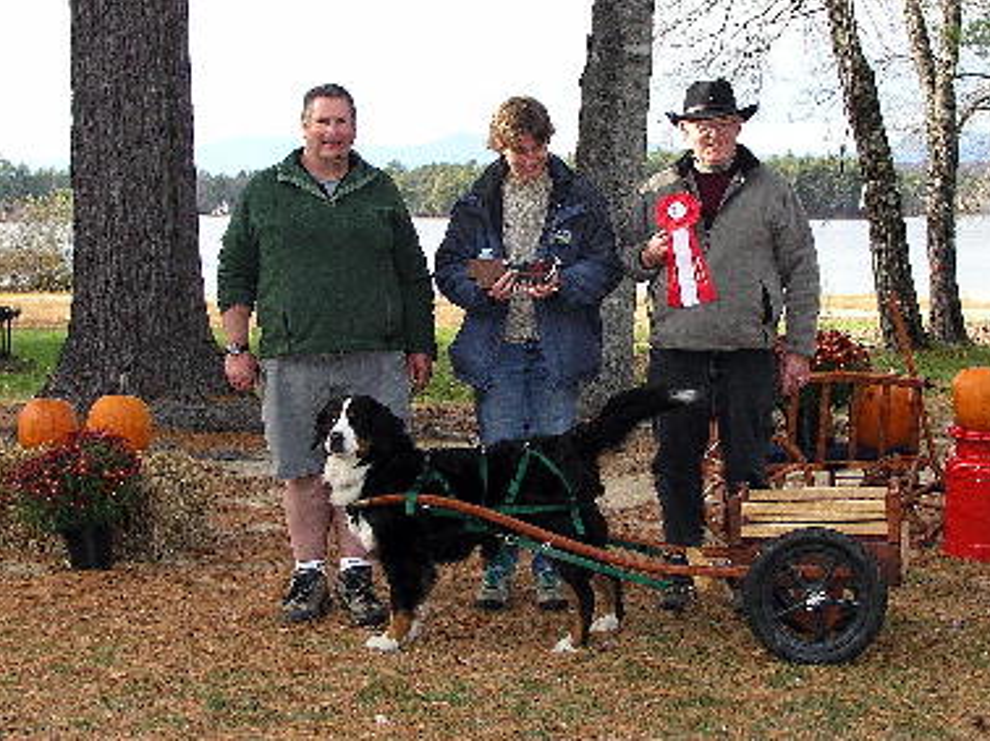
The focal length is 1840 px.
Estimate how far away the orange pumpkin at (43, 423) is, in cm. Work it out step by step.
Edge pixels: (16, 423), (78, 423)
Real size ≈ 34.3 cm
Apparent size = 78 - 16 = 62 px
Distance = focal length × real size / apparent size = 1840 × 34.3 / 62 = 1017.9 cm
